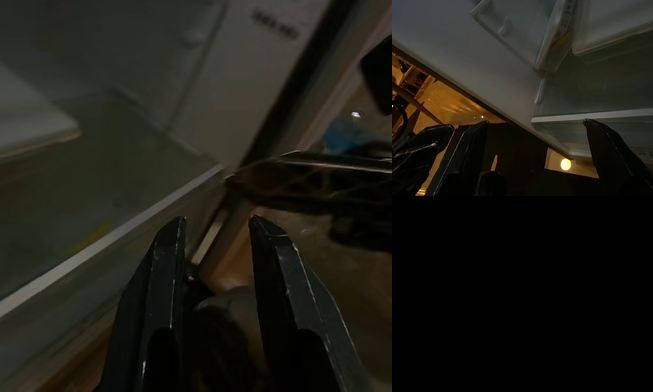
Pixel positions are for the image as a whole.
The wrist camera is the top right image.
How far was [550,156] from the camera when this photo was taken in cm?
87.3

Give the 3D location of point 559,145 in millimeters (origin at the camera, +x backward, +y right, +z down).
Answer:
(-654, 144, 194)

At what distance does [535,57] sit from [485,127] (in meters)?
0.40

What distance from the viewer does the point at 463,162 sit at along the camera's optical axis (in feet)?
0.22

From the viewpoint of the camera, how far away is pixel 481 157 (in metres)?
0.09

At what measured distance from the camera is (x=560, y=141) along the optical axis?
2.024ft

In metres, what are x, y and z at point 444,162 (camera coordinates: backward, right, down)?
(-0.068, -0.032, 0.027)

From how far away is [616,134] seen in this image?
0.275 feet

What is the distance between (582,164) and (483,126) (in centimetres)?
81.5

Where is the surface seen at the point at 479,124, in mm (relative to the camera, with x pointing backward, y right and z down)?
(-96, -25, 16)

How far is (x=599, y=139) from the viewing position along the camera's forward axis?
0.09 m

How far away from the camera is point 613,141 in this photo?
0.08 meters

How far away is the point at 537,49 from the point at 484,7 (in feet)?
0.62

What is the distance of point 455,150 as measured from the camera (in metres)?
0.07

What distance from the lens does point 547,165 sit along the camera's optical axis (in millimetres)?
865

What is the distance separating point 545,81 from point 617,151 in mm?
450
